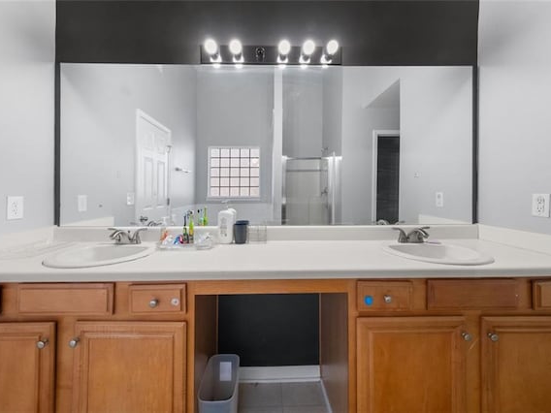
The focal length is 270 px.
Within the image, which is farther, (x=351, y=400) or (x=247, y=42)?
(x=247, y=42)

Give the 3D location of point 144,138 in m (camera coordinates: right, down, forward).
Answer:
(-0.83, -0.43, 1.69)

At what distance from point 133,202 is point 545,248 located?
216cm

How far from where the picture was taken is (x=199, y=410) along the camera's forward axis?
1.26m

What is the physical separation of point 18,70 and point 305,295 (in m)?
2.01

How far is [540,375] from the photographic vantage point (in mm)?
1098

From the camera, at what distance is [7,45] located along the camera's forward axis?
1213 millimetres

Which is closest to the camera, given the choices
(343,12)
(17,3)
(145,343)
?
(145,343)

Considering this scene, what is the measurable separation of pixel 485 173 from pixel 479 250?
536 mm

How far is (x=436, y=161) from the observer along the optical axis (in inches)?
69.1

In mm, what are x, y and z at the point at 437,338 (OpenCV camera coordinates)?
(625, 514, 1075)

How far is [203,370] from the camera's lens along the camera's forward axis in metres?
1.37

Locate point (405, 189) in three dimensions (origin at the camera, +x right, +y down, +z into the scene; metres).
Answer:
(0.81, -0.11, 1.74)

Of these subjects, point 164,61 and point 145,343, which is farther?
point 164,61

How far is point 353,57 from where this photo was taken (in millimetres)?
1697

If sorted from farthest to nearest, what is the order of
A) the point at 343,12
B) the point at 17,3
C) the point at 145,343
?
the point at 343,12 → the point at 17,3 → the point at 145,343

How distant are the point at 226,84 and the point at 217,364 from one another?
66.8 inches

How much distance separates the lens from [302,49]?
5.46 feet

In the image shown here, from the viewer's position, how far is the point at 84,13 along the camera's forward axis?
157cm

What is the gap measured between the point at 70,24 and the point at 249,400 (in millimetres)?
2465

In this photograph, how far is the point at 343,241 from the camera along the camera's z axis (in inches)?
64.7

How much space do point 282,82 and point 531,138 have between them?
1327 millimetres

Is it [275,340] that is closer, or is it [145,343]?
[145,343]
